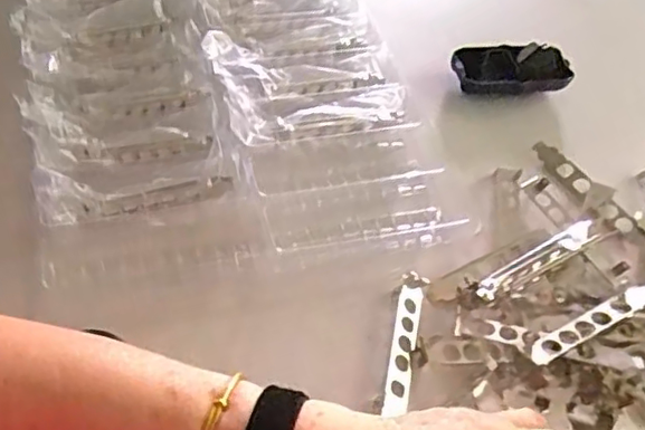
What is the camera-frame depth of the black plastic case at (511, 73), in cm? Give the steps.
Edge pixels: (454, 73), (570, 66)
Real span across the view ≈ 11.5 cm
Apparent span = √((570 - 454)² + (73 - 66)²) = 116 px
Focal length ≈ 640 px
Distance = focal length × real span / apparent span = 640 × 11.5 / 116 = 63.4 cm
